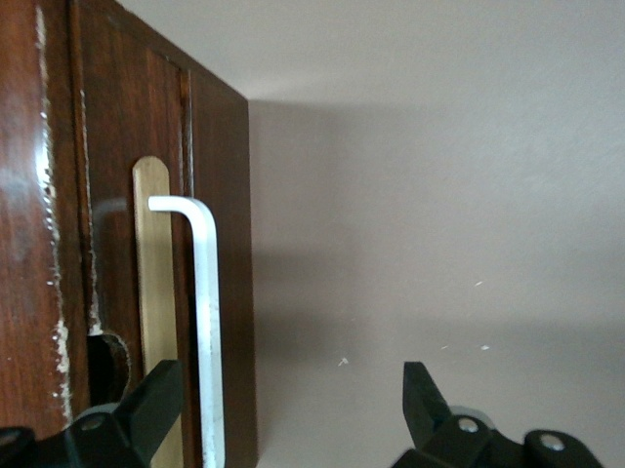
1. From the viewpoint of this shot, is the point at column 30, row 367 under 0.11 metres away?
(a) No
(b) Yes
a
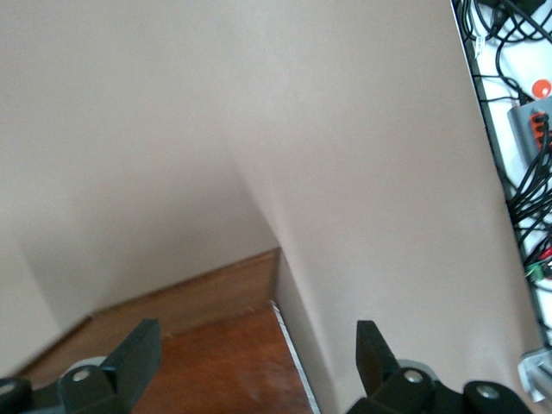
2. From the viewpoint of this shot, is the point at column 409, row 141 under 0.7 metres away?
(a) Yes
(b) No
a
